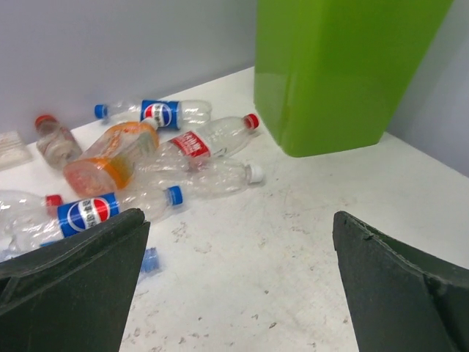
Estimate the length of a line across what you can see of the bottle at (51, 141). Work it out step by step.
Physical span ≈ 6.0 cm
Edges: (39, 150), (69, 130)
Span in the image = sqrt((69 - 39)^2 + (150 - 130)^2) = 36 px
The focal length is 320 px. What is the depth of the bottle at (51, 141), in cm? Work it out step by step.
Depth = focal length * physical span / span in the image = 320 * 6.0 / 36 = 53.3 cm
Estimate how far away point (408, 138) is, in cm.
75.8
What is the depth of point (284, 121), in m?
0.61
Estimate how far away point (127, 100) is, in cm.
70.3
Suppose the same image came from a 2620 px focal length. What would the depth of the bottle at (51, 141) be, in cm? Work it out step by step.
Depth = focal length * physical span / span in the image = 2620 * 6.0 / 36 = 436.7 cm
